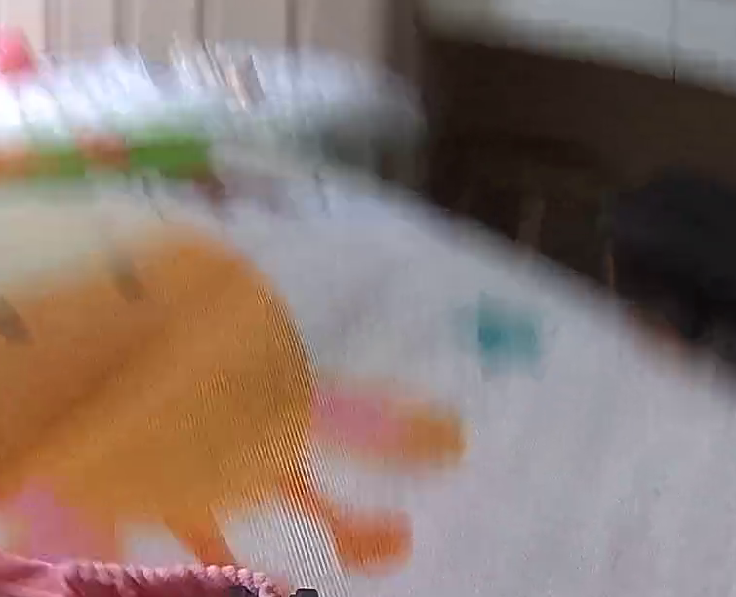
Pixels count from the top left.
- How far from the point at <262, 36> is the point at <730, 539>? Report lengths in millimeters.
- ~1182 millimeters
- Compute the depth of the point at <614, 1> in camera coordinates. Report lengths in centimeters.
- ~112.0 centimeters
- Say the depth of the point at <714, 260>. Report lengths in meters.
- ~0.748 meters
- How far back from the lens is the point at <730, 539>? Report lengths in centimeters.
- ~21.4 centimeters
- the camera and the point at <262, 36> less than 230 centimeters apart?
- yes
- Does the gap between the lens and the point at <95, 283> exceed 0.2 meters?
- yes
